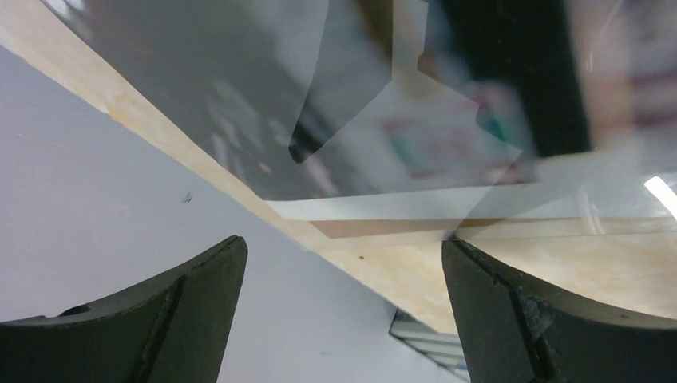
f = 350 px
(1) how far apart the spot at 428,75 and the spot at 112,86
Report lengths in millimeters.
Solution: 150 millimeters.
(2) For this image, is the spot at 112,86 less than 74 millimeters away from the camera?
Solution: No.
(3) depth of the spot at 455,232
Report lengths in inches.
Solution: 5.5 inches.
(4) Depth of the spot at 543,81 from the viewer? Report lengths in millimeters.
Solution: 72 millimeters.
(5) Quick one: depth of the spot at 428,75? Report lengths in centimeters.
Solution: 8.4 centimeters.
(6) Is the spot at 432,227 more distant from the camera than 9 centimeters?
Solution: Yes.
